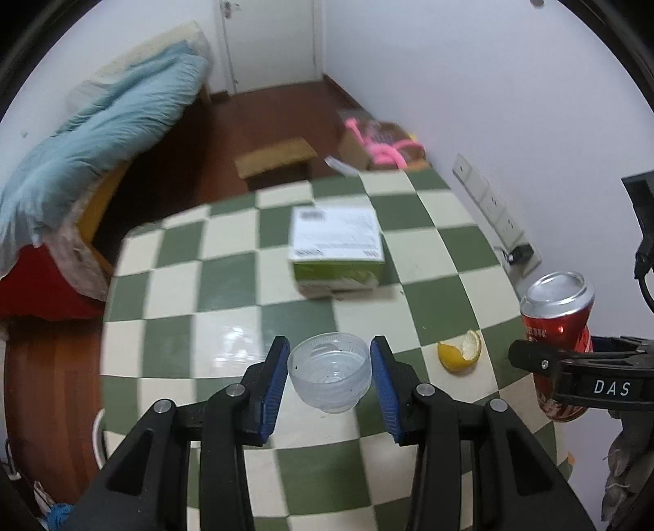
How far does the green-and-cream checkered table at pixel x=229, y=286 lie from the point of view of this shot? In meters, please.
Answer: 0.273 m
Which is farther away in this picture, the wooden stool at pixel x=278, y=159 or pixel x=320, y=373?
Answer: The wooden stool at pixel x=278, y=159
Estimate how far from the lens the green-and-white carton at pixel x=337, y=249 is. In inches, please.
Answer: 8.9 in
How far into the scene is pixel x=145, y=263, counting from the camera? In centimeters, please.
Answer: 29.0 cm
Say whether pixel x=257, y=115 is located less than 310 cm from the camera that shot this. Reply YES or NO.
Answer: YES
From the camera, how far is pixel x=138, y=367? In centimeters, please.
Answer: 21.7 cm
